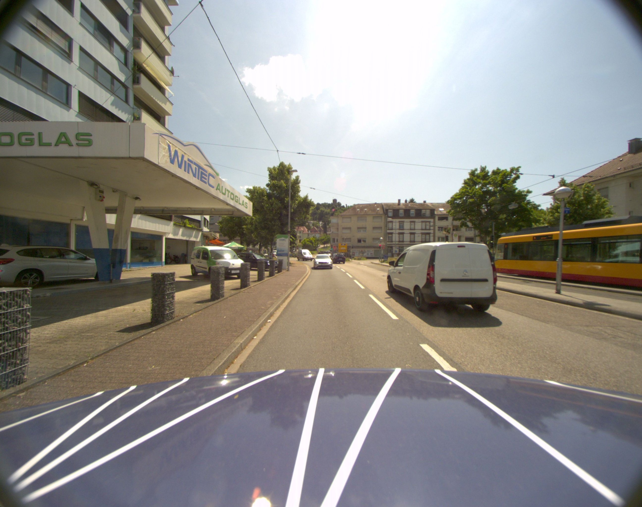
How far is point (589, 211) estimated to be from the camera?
56.0 feet

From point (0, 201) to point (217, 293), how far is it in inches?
451

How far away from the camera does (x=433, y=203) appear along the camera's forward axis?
214ft

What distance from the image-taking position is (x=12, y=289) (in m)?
8.76

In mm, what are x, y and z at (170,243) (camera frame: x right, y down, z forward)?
(-17379, -1474, 25799)

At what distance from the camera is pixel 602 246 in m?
12.8

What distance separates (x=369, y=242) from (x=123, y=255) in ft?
187

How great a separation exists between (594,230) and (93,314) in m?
20.2

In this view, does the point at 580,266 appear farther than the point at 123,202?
Yes

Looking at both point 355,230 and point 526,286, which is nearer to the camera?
point 526,286

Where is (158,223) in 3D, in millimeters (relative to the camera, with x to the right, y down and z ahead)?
(-13521, -2709, 18591)

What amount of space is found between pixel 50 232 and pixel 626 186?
46976 mm

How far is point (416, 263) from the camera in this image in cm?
612

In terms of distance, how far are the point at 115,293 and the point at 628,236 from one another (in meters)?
21.3

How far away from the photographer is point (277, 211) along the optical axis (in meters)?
27.9

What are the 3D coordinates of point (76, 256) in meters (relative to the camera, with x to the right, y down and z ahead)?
(-10.73, 0.03, 9.85)

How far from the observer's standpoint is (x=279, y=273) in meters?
16.1

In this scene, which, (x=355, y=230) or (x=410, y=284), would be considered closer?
(x=410, y=284)

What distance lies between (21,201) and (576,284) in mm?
28815

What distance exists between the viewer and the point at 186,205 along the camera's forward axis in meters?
11.5

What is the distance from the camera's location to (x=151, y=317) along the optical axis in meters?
5.42

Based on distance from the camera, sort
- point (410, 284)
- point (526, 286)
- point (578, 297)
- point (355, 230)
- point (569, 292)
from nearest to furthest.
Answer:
point (410, 284), point (578, 297), point (569, 292), point (526, 286), point (355, 230)

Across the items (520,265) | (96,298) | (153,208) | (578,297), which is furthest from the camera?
(520,265)
